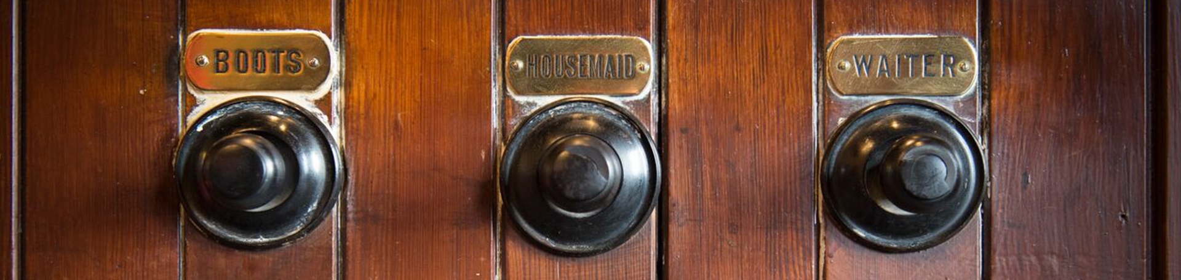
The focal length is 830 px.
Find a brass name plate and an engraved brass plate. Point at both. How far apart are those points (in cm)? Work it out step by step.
Brass name plate: pixel (579, 65), depth ~ 33.2 cm
Engraved brass plate: pixel (902, 65), depth ~ 33.2 cm
Gap across the image ~ 12.9 cm
Depth gap = 33.2 - 33.2 = 0.0 cm
Distance = sqrt(gap across the image**2 + depth gap**2) = sqrt(12.9**2 + 0.0**2) = 12.9 cm
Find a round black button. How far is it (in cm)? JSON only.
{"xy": [258, 173], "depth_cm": 31.0}
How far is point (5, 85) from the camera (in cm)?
33.4
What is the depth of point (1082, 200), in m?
0.34
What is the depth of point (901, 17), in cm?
33.4
